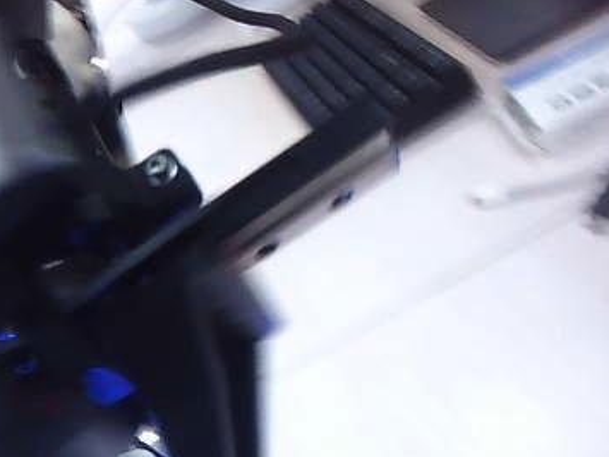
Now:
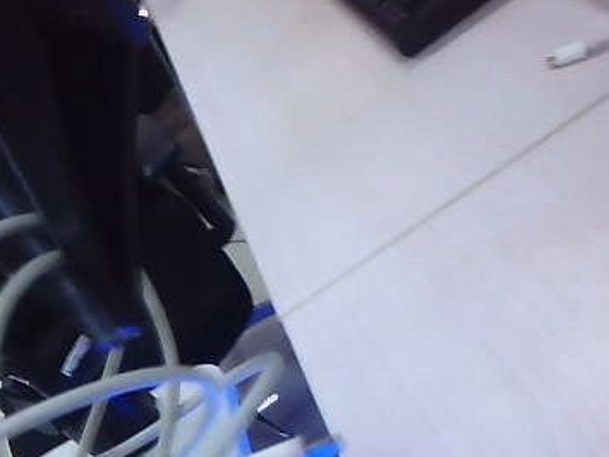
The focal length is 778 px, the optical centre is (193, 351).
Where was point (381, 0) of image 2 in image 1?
[331, 120]
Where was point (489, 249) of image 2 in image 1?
[410, 373]
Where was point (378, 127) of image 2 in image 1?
[319, 239]
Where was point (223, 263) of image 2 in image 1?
hidden
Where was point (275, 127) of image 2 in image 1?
hidden
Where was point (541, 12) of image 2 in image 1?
[471, 153]
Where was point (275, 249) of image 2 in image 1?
hidden
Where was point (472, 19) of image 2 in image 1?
[411, 149]
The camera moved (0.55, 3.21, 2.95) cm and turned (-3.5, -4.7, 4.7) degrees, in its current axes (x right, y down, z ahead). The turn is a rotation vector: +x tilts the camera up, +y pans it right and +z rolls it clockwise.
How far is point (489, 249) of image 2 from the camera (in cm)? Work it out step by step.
Same point in image 1: (410, 373)
Lens distortion: small
Corrected for the turn = (410, 373) rotated by (3.5, 4.7, -4.7) degrees = (480, 304)
Shift in y = 304 - 249 = 55 px
Pixels from centre = 304 - 351 = -47 px
Depth = (focal length × move down - pixels from centre × move ahead) / shift = (778 × 3.21 - (-47) × 2.95) / 55 = (2497.38 - (-138.65)) / 55 = 2636.03 / 55 = 47.9 cm
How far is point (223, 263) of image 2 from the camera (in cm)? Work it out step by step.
Same point in image 1: hidden, so can't triangulate
Estimated depth ≈ 132.8 cm
